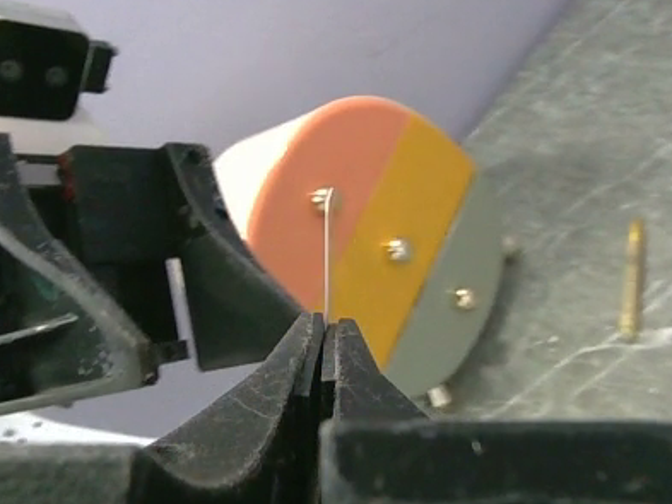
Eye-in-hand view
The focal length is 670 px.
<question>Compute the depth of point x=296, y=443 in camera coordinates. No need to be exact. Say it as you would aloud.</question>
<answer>nine centimetres</answer>
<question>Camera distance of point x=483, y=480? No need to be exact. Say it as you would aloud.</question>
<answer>three centimetres</answer>
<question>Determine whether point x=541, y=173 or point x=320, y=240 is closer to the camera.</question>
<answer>point x=320, y=240</answer>
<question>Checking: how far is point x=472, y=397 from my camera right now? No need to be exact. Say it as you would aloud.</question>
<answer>fifty-seven centimetres</answer>
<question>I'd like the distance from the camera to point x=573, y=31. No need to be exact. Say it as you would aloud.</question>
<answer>seventy-five centimetres</answer>
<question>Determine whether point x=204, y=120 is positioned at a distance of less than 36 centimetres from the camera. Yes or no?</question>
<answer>no</answer>
